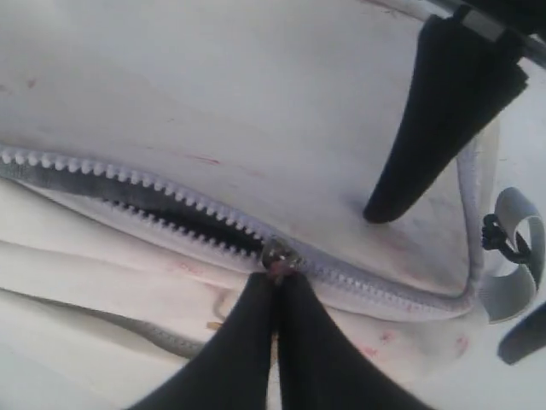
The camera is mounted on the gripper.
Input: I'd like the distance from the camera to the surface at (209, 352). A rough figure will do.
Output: About 8cm
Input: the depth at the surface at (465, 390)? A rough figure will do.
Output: About 29cm
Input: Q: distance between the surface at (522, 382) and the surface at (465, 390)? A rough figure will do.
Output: About 5cm
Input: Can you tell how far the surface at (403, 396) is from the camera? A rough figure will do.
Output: About 6cm
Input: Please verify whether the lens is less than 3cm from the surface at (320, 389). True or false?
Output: False
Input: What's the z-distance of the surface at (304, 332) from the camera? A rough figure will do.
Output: About 8cm
